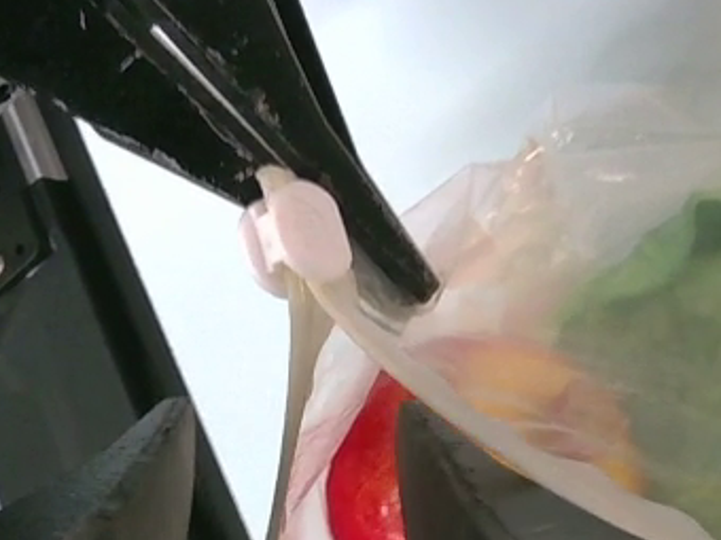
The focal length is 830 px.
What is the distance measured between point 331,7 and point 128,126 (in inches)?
10.18

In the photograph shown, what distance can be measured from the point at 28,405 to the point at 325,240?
377mm

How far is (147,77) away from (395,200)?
0.765 ft

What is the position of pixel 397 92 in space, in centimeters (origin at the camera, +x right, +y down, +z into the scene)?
(1.6, -7.5, 36.5)

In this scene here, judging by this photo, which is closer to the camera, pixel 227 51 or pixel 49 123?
pixel 227 51

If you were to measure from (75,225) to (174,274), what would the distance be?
0.074 m

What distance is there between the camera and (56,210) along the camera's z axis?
1.470 ft

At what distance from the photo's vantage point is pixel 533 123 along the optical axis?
0.335m

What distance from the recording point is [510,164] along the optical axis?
0.328 meters

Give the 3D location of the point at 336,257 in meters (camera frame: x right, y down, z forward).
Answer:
(-0.004, -0.001, 0.141)

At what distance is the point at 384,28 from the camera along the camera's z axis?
0.368 m

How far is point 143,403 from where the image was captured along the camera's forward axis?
0.428 meters

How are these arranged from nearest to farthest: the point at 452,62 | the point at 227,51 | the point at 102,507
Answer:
the point at 102,507 → the point at 227,51 → the point at 452,62

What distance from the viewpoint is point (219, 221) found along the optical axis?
0.408 metres

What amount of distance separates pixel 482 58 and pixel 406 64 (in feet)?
0.112

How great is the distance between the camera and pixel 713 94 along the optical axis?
307mm

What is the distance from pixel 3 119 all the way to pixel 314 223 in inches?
15.14

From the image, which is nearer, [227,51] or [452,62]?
[227,51]

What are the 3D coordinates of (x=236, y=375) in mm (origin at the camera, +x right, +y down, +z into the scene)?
(-60, 54, 402)

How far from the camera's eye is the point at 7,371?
46.8 centimetres

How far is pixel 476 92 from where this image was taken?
348 millimetres

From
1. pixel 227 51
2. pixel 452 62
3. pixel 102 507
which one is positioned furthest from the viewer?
pixel 452 62

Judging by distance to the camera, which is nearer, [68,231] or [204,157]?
[204,157]
